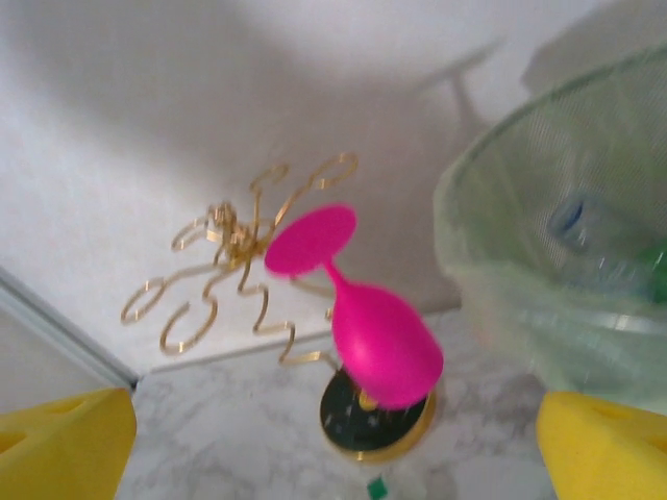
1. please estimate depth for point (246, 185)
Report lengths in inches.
20.3 inches.
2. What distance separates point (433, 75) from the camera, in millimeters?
400 millimeters.
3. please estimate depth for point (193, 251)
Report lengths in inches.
24.0 inches.
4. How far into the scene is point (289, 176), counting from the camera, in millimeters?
500 millimeters.
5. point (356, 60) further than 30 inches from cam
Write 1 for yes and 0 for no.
0
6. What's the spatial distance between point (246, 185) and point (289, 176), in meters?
0.059 meters.
